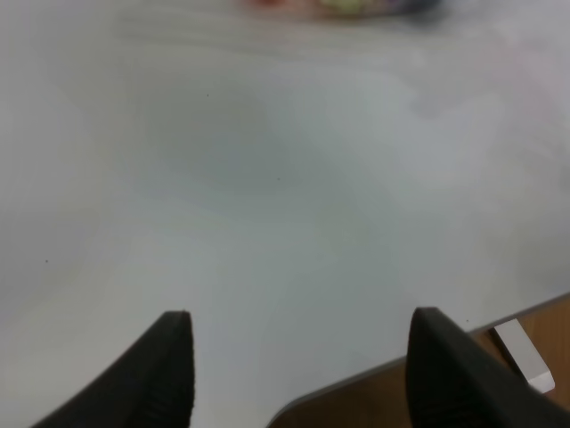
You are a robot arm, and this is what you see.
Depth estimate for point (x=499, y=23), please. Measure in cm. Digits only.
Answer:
65.8
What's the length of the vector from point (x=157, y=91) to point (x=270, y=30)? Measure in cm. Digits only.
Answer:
15.9
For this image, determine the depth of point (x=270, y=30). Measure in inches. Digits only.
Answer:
24.1
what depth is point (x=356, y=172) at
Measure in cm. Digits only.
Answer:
48.9
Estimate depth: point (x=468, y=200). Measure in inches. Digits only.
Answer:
18.9
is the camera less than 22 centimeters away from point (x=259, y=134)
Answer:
nope
